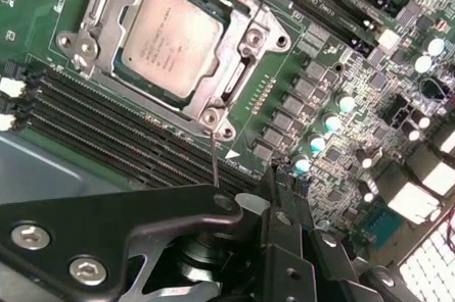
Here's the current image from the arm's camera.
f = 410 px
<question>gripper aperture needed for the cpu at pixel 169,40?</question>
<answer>Roughly 40 mm.</answer>
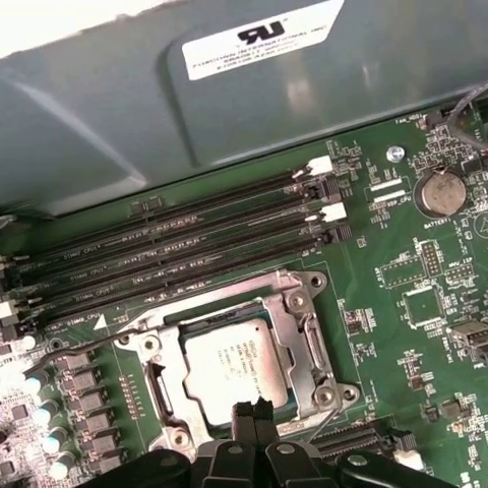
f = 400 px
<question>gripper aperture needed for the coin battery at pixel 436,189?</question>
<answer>Roughly 23 mm.</answer>
